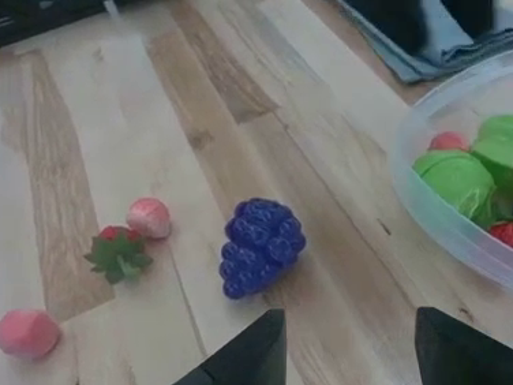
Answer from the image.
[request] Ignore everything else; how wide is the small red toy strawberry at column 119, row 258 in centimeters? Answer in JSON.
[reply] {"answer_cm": 3.5}
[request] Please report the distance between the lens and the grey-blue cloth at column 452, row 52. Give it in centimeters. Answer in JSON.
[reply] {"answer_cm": 37.1}
